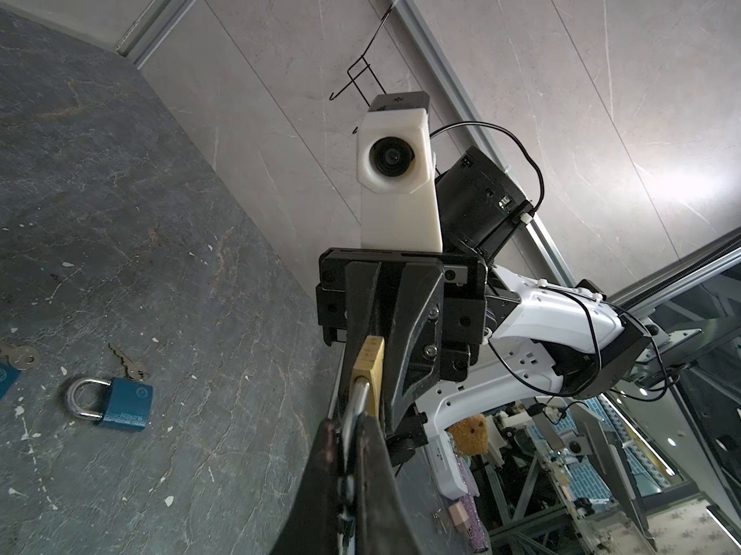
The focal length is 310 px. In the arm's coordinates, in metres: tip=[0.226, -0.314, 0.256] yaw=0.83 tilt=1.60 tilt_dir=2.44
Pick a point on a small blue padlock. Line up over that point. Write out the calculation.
Small blue padlock: at (128, 396)
Where the gripper would land: below the image
Gap right in the image ≈ -0.030 m
Gap up in the image ≈ 0.141 m
Image right, in the arm's axes = (cos(yaw), sin(yaw)) = (cos(0.83), sin(0.83)) = (0.675, 0.738)
Image up, in the arm's axes = (-sin(yaw), cos(yaw)) = (-0.738, 0.675)
Move = gap right × image right + gap up × image up = -0.030 × (0.675, 0.738) + 0.141 × (-0.738, 0.675) = (-0.124, 0.073) m
Goal = tip + move = (0.226, -0.314) + (-0.124, 0.073) = (0.102, -0.241) m
Distance to move = √((-0.124)² + 0.073²) = 0.144 m
Already lined up (within 0.02 m)? 0.144 ≥ 0.02, so no
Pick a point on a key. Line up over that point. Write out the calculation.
Key: at (23, 357)
Where the gripper would land: below the image
Gap right in the image ≈ -0.105 m
Gap up in the image ≈ 0.126 m
Image right, in the arm's axes = (cos(yaw), sin(yaw)) = (cos(0.83), sin(0.83)) = (0.675, 0.738)
Image up, in the arm's axes = (-sin(yaw), cos(yaw)) = (-0.738, 0.675)
Move = gap right × image right + gap up × image up = -0.105 × (0.675, 0.738) + 0.126 × (-0.738, 0.675) = (-0.164, 0.008) m
Goal = tip + move = (0.226, -0.314) + (-0.164, 0.008) = (0.062, -0.306) m
Distance to move = √((-0.164)² + 0.008²) = 0.164 m
Already lined up (within 0.02 m)? 0.164 ≥ 0.02, so no
